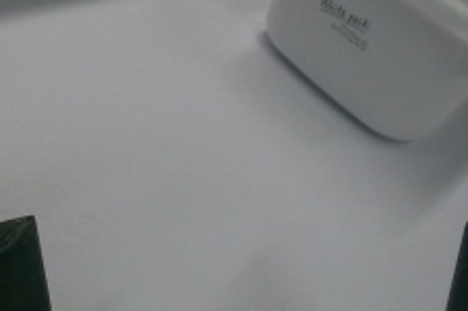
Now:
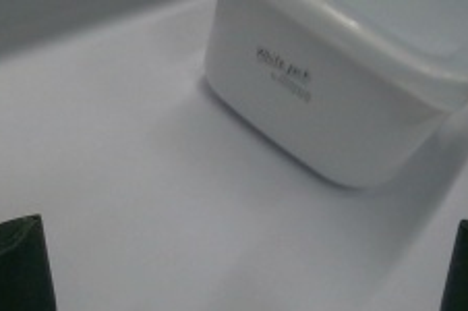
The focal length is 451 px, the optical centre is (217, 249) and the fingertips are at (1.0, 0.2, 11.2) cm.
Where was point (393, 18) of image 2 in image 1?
out of view
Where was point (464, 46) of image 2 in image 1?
out of view
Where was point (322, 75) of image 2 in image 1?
[380, 24]
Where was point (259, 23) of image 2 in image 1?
out of view
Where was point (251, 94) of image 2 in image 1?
[310, 46]
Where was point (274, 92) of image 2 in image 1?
[332, 42]
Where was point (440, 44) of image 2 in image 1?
out of view
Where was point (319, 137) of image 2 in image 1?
[370, 88]
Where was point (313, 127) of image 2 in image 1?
[365, 78]
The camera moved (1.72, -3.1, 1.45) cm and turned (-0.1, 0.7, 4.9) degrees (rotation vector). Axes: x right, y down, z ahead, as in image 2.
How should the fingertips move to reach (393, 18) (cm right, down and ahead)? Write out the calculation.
Same point in image 1: out of view, so can't triangulate
Depth by eye ≈ 15.4 cm
Right of the camera = (x − centre x) × depth / focal length = (393 − 217) × 15.4 / 451 = 6.0 cm
Down from the camera = (y − centre y) × depth / focal length = (18 − 249) × 15.4 / 451 = -7.9 cm
From the fingertips = (right, down, depth) − fingertips = (6.0, -7.9, 15.4) − (1.0, 0.2, 11.2) = (5.0, -8.1, 4.2) cm
Between the fingers? no
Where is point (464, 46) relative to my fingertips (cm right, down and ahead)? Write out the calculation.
Same point in image 1: out of view, so can't triangulate
Depth by eye ≈ 15.8 cm
Right of the camera ≈ 8.8 cm
Down from the camera ≈ -7.2 cm
From the fingertips = (right, down, depth) − fingertips = (8.8, -7.2, 15.8) − (1.0, 0.2, 11.2) = (7.8, -7.4, 4.6) cm
Between the fingers? no
